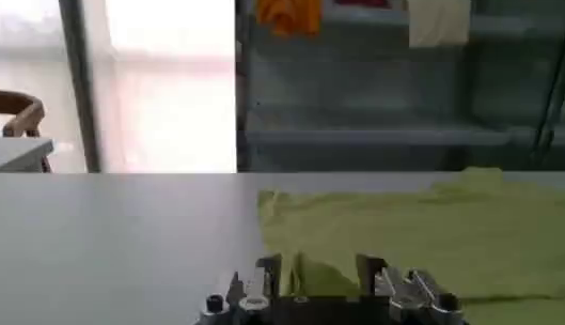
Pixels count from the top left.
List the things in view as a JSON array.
["gripper", "yellow-green cloth", "table", "orange cloth", "beige cloth", "dark shelves", "wooden chair", "bright window"]
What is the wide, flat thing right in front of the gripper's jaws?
It is a yellow-green piece of fabric, possibly a garment.
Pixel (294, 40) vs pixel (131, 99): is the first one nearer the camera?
yes
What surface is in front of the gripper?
A plain light grey or white tabletop.
